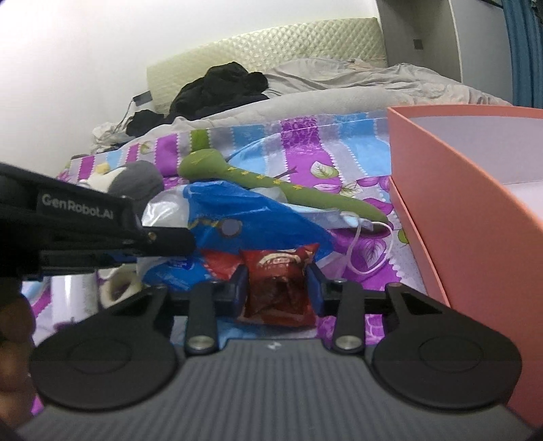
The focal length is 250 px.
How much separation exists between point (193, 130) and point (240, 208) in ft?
1.586

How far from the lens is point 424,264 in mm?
175

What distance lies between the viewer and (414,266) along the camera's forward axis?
200mm

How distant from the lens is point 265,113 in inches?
22.41

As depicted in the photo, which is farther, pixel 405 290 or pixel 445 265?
pixel 445 265

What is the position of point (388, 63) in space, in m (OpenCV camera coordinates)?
(0.903, -1.174, 1.597)

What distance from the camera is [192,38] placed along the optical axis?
154.6cm

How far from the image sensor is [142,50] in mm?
1543

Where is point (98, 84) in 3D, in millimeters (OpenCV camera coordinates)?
(-1473, -1057, 1522)

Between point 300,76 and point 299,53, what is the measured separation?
90.6 centimetres

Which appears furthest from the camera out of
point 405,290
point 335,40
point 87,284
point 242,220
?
point 335,40

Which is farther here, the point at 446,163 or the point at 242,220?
the point at 242,220

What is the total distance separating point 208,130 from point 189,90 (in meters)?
0.534

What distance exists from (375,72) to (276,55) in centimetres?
100.4

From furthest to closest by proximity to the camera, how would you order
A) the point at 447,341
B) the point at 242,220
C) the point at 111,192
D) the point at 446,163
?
the point at 111,192
the point at 242,220
the point at 446,163
the point at 447,341

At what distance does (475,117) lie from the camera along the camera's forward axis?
0.731ft

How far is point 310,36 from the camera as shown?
1502 mm

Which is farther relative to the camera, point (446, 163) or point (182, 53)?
point (182, 53)

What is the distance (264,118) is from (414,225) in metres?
0.452

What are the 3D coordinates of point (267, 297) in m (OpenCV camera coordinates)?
(-0.004, 0.051, 0.143)

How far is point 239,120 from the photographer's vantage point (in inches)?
22.66

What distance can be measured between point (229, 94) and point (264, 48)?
1.012m

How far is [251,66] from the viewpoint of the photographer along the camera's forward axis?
162.4 cm
